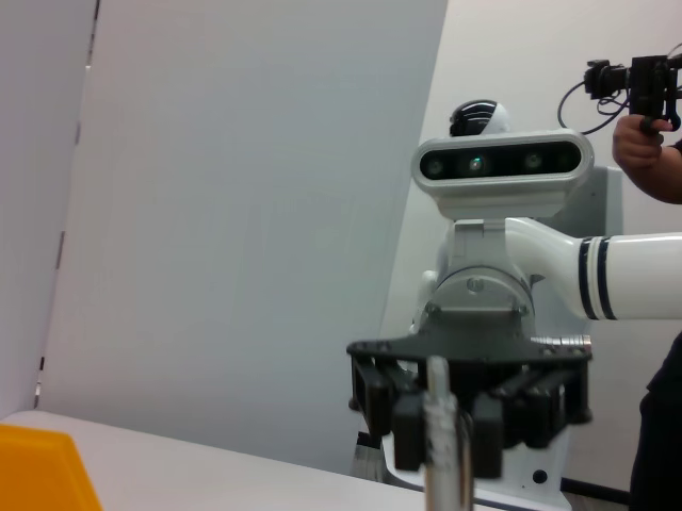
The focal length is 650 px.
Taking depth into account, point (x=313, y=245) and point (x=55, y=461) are 42.3 cm apart.
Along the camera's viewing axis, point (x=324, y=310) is 79.5 cm out.
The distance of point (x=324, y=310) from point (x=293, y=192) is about 15.0 cm.
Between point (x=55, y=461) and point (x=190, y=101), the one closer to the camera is point (x=55, y=461).
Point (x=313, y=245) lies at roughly 77.9 cm from the camera.
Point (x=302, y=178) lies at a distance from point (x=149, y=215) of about 18.0 cm.
